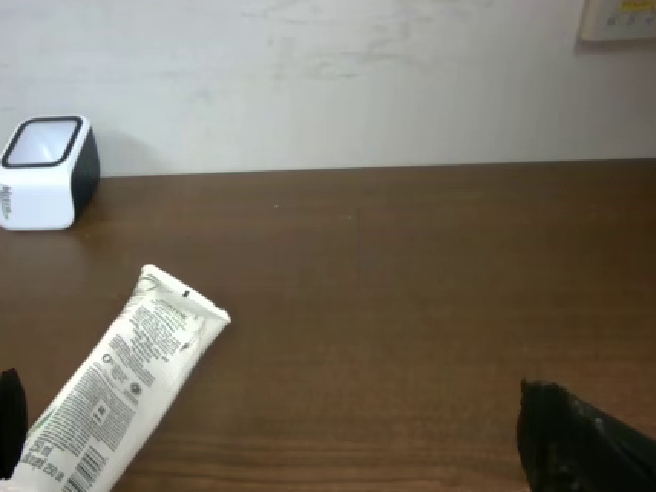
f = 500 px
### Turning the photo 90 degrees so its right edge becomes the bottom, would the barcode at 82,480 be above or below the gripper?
above

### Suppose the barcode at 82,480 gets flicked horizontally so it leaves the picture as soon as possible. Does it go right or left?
left

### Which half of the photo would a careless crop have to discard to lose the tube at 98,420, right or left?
left

